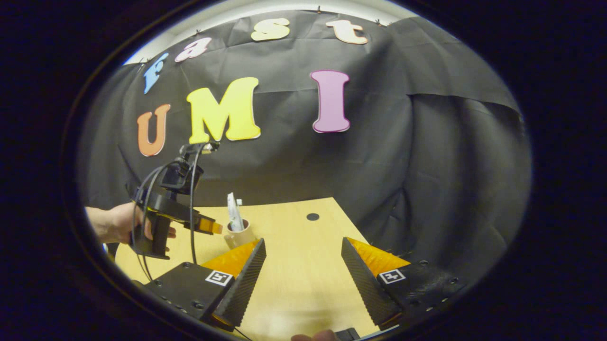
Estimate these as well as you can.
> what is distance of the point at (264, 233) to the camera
0.508 meters.
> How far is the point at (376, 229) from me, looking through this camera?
0.880 meters.
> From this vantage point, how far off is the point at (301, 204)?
0.708 meters.
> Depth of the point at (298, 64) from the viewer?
0.547 meters.
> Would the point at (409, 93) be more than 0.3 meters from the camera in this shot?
Yes.
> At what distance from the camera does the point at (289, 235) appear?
0.502 meters.
